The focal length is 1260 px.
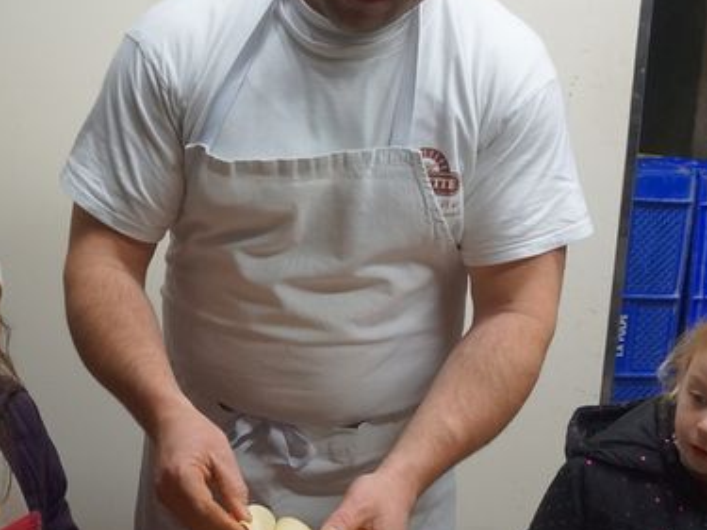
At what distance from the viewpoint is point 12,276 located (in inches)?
78.4

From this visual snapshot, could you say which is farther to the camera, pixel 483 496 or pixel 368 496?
pixel 483 496

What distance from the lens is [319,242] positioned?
1450 mm

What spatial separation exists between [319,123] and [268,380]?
30cm

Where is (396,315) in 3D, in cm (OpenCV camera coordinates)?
(5, 6, 149)

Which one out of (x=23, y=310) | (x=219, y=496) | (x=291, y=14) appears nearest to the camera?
(x=219, y=496)

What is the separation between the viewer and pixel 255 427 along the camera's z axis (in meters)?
1.52

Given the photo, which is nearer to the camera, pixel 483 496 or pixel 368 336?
pixel 368 336

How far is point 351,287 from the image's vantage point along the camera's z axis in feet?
4.82

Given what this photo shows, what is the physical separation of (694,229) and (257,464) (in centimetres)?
112

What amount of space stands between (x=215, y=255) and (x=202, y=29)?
0.84ft

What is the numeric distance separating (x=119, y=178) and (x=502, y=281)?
0.46 meters

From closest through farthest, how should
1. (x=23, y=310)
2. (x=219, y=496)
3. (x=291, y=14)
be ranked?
(x=219, y=496) → (x=291, y=14) → (x=23, y=310)

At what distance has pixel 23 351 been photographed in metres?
2.02

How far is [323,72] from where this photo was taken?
1.44 metres

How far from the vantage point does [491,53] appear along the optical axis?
4.87ft

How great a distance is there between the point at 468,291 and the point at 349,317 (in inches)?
8.5

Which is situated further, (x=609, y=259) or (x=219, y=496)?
(x=609, y=259)

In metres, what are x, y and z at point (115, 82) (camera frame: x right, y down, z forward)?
(-0.28, -0.21, 1.46)

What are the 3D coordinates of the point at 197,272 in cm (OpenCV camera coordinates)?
(-19, 1, 151)

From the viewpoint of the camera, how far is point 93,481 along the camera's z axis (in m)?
2.07

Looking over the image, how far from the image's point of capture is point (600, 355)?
2193 mm

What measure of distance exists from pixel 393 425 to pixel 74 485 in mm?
768
